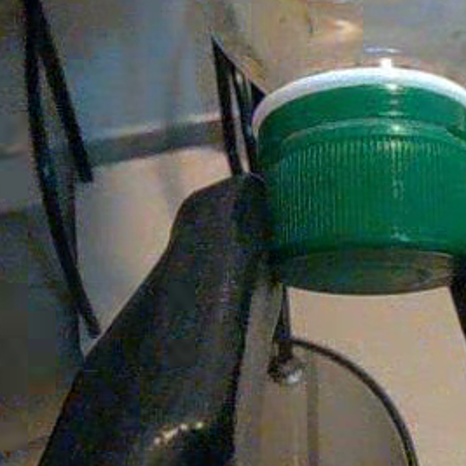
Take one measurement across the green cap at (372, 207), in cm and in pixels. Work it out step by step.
Physical span ≈ 2.8 cm
Opposite edges: (364, 84), (378, 290)
Span in pixels = √((378 - 364)² + (290 - 84)²) = 206 px
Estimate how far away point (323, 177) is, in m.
0.086
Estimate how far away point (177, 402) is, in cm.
6.0
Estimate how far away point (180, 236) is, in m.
0.082
